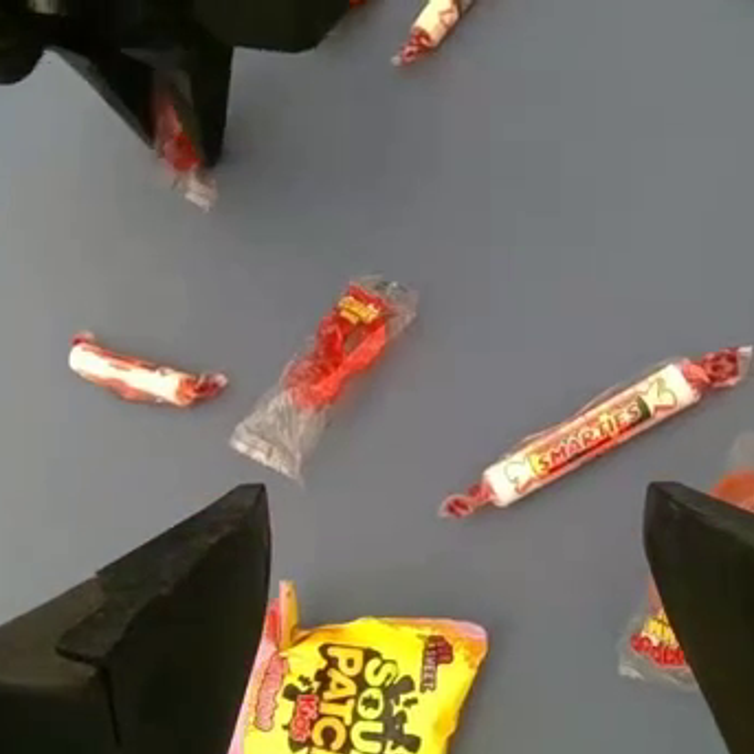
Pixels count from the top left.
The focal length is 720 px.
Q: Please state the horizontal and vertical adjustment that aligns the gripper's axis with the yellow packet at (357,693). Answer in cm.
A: The alignment correction needed for the yellow packet at (357,693) in the tool frame is 1.9 cm to the left and 8.7 cm down.
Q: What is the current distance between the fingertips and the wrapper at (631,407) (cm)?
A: Distance is 10.5 cm.
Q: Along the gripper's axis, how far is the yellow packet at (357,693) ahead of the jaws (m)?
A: Approximately 0.060 m.
